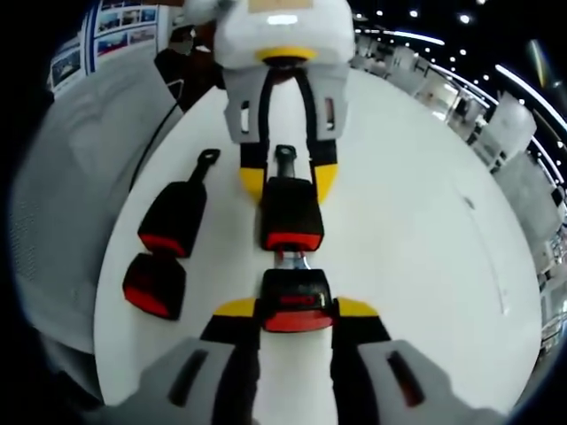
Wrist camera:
### Compare the point at (388, 276) with the point at (152, 235): which one is closer to the camera?
the point at (152, 235)

### Compare the point at (306, 213) with the point at (369, 226): which one is closer to the camera?
the point at (306, 213)

### Compare the point at (136, 251) with the point at (296, 142): which one is closer to the camera?
the point at (136, 251)

### So how far is the point at (306, 213) from the point at (296, 142)? In centimeters, please.
16 cm

### Between the point at (388, 276) and the point at (136, 251), how far is it? In centimeters, please.
26 cm

